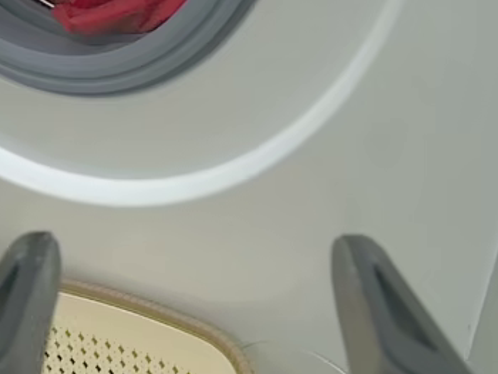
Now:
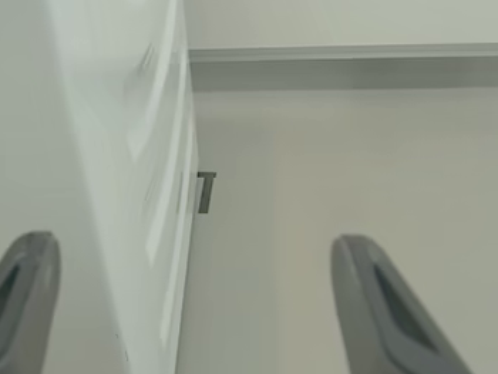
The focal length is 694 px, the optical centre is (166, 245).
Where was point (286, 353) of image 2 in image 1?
out of view
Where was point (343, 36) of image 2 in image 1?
out of view
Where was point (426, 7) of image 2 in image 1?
out of view
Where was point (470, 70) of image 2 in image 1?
out of view
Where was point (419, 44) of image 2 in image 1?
out of view
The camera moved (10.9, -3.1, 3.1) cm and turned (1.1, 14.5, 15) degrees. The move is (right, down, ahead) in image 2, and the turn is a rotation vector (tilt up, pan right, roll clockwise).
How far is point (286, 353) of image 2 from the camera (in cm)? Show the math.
Same point in image 1: out of view, so can't triangulate
Estimated depth ≈ 65.1 cm
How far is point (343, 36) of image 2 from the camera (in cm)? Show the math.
Same point in image 1: out of view, so can't triangulate
Estimated depth ≈ 91.4 cm
